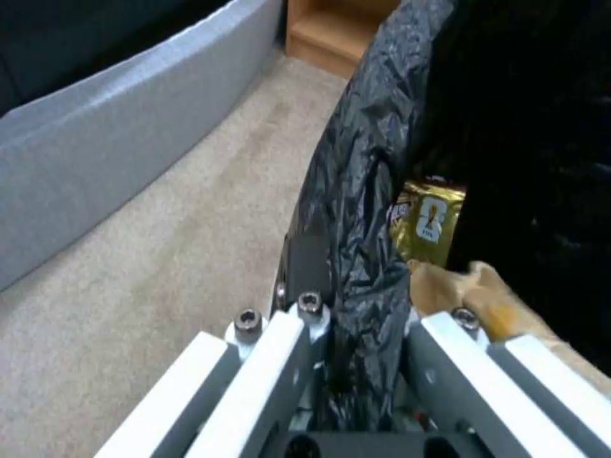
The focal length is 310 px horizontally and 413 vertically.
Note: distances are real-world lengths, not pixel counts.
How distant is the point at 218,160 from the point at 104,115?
0.788ft

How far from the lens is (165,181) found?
64.0cm

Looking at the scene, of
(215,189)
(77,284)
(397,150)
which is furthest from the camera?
(215,189)

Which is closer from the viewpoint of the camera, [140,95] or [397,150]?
[397,150]

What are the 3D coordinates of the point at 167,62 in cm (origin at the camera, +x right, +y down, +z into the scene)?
(-25.3, -22.5, 56.0)

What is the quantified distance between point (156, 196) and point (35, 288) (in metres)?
0.220

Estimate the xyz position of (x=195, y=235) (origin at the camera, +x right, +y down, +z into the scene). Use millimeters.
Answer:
(-209, 10, 583)

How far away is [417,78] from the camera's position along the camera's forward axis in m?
0.132

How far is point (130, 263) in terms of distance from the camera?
53.4cm

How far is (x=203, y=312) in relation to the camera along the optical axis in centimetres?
50.7

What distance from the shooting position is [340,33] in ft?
3.142

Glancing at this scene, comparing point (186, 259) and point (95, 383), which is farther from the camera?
point (186, 259)

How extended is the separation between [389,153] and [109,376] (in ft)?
1.578

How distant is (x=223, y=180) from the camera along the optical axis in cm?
66.5

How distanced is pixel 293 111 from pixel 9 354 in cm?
66.4

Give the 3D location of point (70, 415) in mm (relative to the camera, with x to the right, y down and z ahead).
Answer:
(-313, 187, 406)

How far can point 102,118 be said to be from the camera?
0.492 meters

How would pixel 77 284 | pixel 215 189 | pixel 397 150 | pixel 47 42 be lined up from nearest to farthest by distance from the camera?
pixel 397 150, pixel 47 42, pixel 77 284, pixel 215 189

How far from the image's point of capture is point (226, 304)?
1.702 ft

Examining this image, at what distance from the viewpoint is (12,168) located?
41.9 cm

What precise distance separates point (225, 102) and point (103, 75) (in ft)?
0.941

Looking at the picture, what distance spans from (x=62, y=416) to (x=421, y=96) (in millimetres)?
515
